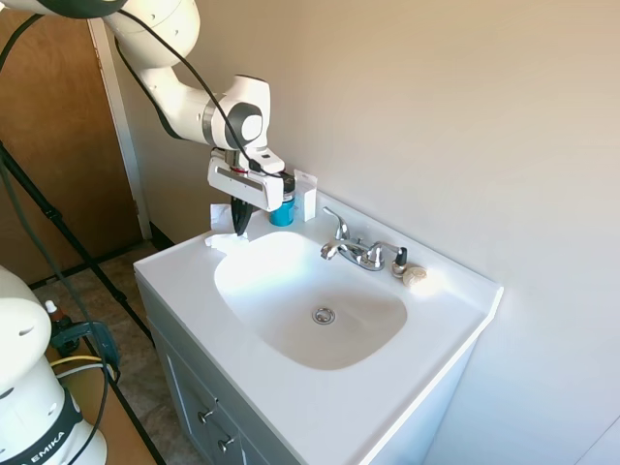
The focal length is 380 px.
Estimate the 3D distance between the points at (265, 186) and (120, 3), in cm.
46.0
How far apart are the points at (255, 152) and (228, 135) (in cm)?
11.6
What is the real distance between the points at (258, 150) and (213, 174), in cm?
15.0
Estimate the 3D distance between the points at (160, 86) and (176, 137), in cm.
11.2
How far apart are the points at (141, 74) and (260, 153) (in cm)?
26.9
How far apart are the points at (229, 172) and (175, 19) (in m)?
0.405
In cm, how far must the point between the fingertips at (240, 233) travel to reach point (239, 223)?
3.5
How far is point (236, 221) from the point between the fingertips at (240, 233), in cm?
3.6
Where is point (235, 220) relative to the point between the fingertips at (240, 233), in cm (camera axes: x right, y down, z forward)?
-0.7, -3.1, -2.0
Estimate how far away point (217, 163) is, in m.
0.852
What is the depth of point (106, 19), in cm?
44.8
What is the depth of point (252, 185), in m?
0.810
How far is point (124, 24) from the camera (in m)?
0.441
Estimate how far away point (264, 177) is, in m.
0.770
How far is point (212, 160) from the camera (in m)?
0.860
